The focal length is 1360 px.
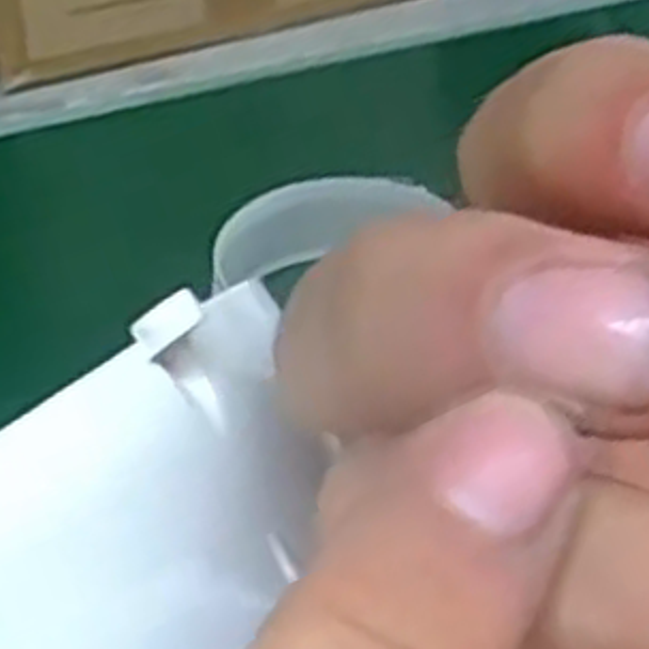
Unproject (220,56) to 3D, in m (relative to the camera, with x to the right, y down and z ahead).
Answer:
(-0.058, -0.153, 0.809)

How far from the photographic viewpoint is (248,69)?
813mm

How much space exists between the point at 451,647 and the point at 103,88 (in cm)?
72.8

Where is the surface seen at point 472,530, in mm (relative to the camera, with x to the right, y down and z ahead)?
(10, 14, 90)

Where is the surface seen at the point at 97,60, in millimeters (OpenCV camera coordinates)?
(-124, -145, 789)

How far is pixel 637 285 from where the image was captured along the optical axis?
0.10m

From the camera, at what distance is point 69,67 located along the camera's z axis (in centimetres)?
78.4

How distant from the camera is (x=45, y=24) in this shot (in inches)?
30.14

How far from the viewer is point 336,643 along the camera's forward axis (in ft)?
0.28

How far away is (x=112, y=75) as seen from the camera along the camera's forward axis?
79.5 cm

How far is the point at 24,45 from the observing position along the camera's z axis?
0.77 metres

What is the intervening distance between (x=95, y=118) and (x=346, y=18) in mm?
165

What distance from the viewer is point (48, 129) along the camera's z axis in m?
0.77

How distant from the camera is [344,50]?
836mm
